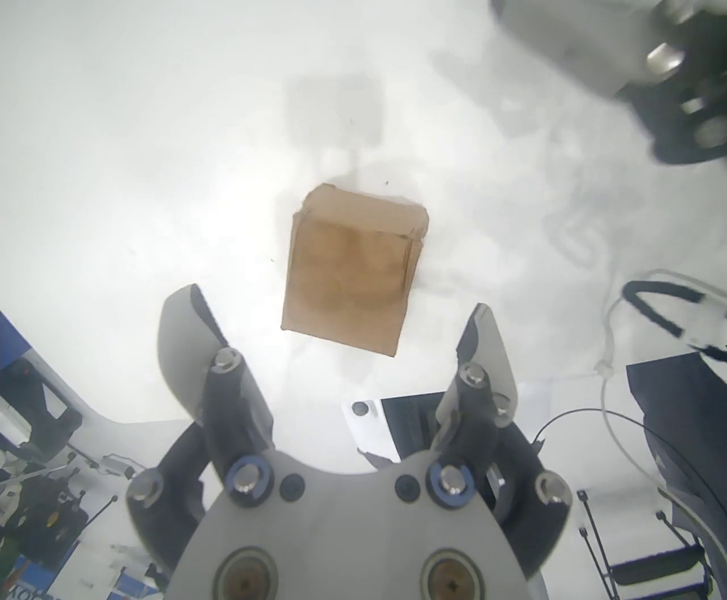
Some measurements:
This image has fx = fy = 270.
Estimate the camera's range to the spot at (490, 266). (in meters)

0.225 meters.

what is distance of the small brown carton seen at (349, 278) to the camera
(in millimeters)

The camera is 147 millimeters from the small brown carton seen at (349, 278).

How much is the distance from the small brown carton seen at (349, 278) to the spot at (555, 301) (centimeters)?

That's roughly 20.1 centimeters.

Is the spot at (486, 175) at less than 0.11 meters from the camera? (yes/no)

No.

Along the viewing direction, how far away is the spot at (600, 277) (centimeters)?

It's 21.8 centimeters away.

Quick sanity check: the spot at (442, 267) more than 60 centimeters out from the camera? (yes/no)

No.

